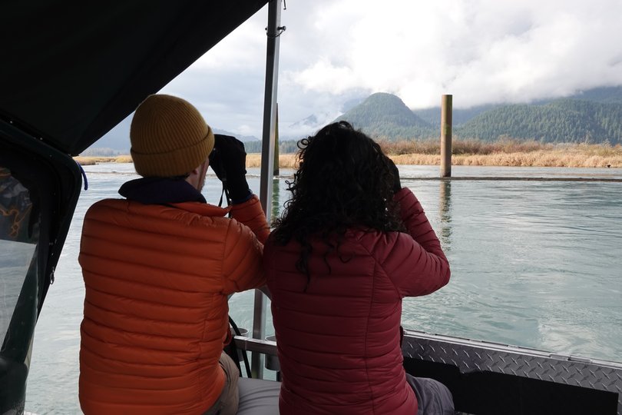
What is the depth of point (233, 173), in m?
1.690
